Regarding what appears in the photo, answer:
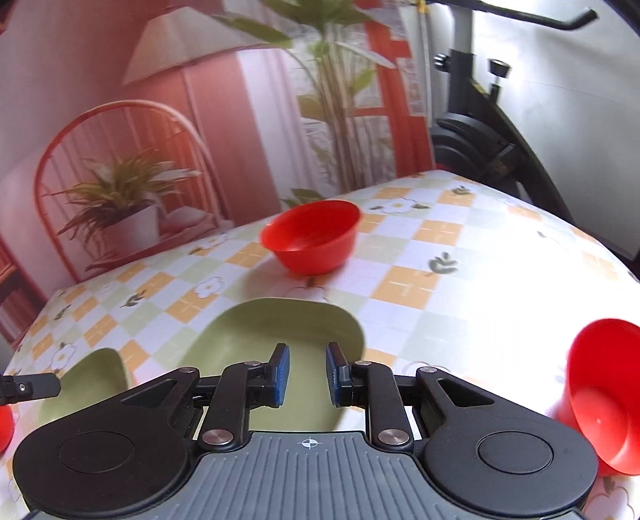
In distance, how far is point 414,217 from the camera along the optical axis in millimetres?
393

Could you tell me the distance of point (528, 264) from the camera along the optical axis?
261mm

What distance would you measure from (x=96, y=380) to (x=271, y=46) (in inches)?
24.45

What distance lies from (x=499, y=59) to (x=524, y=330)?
0.932m

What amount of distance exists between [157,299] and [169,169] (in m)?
0.302

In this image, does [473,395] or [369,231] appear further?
[369,231]

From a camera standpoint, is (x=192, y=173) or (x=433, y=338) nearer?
(x=433, y=338)

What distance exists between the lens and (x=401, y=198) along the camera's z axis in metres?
0.452

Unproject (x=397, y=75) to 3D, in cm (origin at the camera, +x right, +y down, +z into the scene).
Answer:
(20.5, -46.2, 54.1)

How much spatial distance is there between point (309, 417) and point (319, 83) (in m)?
0.601

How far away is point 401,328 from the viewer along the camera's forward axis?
0.248 meters

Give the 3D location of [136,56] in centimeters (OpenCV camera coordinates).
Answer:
(-31.9, -41.7, 37.1)

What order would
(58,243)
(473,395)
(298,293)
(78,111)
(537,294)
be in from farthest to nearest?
(58,243), (78,111), (298,293), (537,294), (473,395)

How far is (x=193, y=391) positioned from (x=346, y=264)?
0.278 m

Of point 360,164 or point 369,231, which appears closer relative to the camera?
point 369,231

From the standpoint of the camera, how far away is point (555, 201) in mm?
457

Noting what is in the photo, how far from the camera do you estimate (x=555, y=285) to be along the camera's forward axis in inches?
8.89

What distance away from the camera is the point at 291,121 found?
1.832 feet

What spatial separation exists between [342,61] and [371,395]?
655 mm

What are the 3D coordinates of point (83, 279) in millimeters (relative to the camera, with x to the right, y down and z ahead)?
(-550, 1, 587)

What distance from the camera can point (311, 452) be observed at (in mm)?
53

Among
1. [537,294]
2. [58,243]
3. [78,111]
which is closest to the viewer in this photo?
[537,294]

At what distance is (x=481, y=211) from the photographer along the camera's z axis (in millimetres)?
365
